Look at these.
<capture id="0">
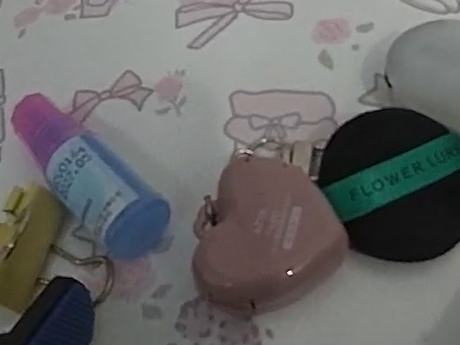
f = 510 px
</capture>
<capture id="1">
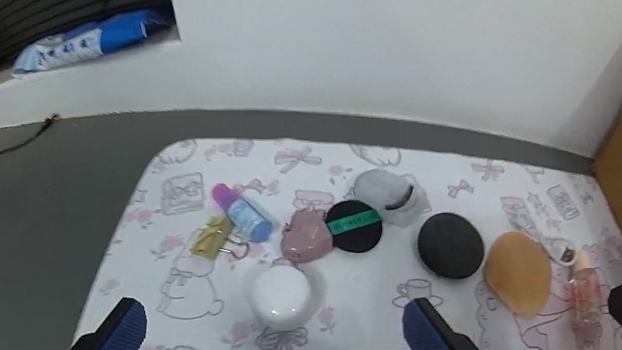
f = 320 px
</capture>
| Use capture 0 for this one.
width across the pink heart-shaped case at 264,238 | 0.034 m |
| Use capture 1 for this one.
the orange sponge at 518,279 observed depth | 0.174 m |
